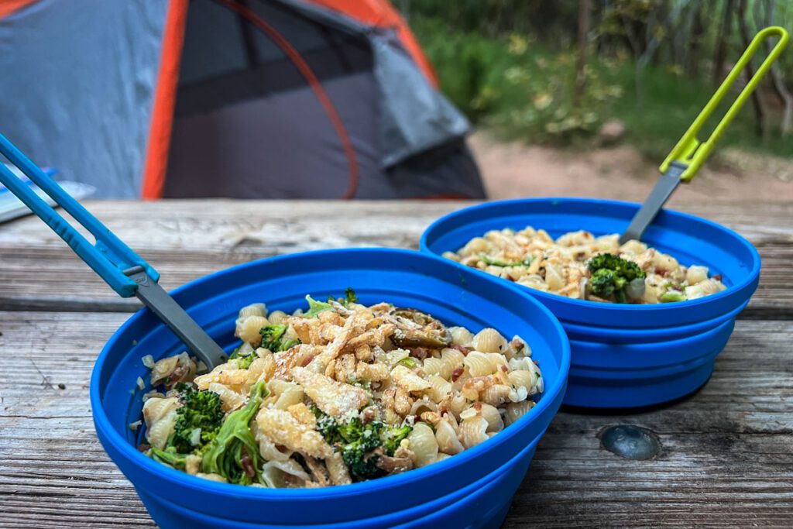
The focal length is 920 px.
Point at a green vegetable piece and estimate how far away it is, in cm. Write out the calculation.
Pixel: (237, 444)
Edges: (227, 479), (257, 383)
Apparent size = √((257 - 227)² + (479 - 383)²) = 101 px
Actual size ≈ 4.2 cm
Depth = focal length · actual size / apparent size = 920 · 4.2 / 101 = 38.3 cm
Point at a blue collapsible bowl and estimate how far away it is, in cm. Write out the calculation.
Pixel: (619, 329)
Edges: (447, 215), (726, 343)
Apparent size = √((726 - 447)² + (343 - 215)²) = 307 px
Actual size ≈ 15.8 cm
Depth = focal length · actual size / apparent size = 920 · 15.8 / 307 = 47.3 cm
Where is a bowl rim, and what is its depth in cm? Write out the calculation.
Pixel: (347, 489)
Edges: (97, 426), (568, 366)
Apparent size = √((568 - 97)² + (426 - 366)²) = 475 px
Actual size ≈ 17.6 cm
Depth = focal length · actual size / apparent size = 920 · 17.6 / 475 = 34.1 cm
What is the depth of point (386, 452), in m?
0.387
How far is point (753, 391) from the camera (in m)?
0.506
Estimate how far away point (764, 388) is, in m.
0.508
